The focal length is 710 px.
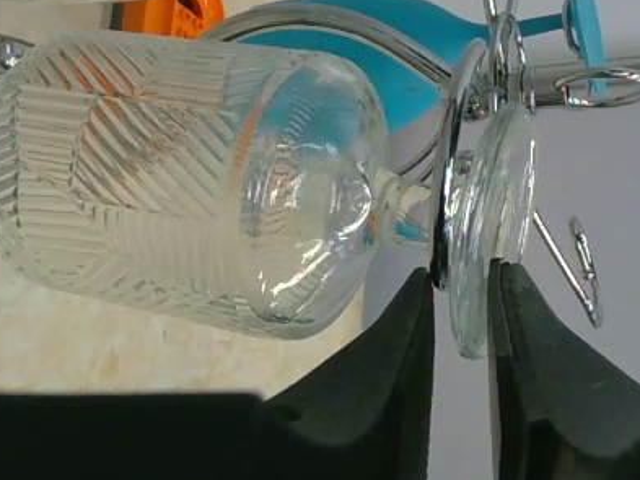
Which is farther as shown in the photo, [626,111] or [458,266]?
[626,111]

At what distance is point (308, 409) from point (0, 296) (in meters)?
0.42

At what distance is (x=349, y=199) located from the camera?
0.468 ft

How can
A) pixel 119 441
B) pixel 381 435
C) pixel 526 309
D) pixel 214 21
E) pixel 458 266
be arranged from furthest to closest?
pixel 214 21 > pixel 458 266 > pixel 526 309 > pixel 381 435 > pixel 119 441

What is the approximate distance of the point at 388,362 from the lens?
0.09m

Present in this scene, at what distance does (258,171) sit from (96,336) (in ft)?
1.36

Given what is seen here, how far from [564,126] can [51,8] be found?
0.66 metres

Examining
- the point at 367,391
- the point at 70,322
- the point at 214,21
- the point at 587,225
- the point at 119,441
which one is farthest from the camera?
the point at 587,225

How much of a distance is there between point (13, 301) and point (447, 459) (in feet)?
1.98

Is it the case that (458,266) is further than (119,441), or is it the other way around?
(458,266)

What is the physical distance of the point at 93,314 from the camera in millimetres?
520

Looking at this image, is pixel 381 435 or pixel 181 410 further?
pixel 381 435

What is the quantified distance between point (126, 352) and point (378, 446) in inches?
20.25

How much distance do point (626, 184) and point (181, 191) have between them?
33.12 inches

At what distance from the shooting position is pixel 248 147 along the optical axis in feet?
0.45

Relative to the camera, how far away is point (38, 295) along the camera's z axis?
481 millimetres

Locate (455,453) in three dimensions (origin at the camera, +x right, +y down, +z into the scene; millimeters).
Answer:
(174, 271, 898)

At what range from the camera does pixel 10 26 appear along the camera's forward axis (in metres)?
0.46

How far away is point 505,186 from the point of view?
5.43 inches

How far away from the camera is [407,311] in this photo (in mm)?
113

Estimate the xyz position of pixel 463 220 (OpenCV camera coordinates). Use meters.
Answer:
(0.028, -0.004, 0.134)

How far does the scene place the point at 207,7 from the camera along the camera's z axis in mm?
589

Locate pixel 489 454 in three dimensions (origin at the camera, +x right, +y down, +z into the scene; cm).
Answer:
(21.3, 27.0, 87.8)
